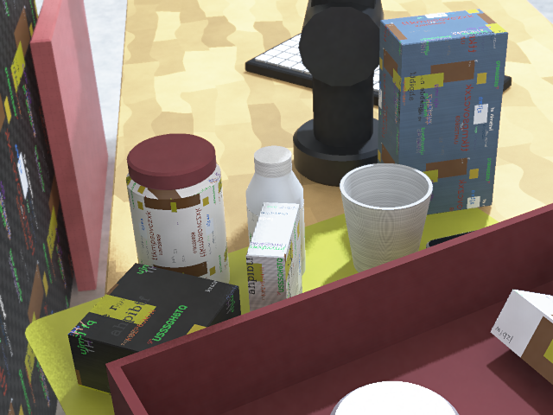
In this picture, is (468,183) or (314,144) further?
(314,144)

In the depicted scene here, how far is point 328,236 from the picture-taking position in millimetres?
817

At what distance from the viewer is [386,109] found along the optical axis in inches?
32.17

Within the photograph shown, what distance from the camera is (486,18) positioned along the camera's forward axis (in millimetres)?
789

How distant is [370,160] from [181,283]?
27.6 cm

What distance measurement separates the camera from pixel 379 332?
668 millimetres

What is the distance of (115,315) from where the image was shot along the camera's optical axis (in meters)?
0.65

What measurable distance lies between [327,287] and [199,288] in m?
0.10

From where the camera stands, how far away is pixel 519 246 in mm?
701

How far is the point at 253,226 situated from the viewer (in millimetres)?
738

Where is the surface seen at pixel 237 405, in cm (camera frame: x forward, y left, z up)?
(63.1, 2.7, -13.7)

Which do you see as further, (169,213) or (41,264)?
(41,264)

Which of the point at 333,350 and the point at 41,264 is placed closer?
the point at 333,350

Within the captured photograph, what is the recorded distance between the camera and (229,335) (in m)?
0.60

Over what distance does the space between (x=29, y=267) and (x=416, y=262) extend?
1.17m

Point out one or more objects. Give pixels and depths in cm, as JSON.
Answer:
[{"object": "box", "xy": [275, 256], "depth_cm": 64.1}, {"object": "jar", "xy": [178, 206], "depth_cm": 67.9}]

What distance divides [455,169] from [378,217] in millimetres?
142

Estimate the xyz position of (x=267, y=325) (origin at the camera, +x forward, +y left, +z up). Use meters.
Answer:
(0.610, 0.006, -0.079)
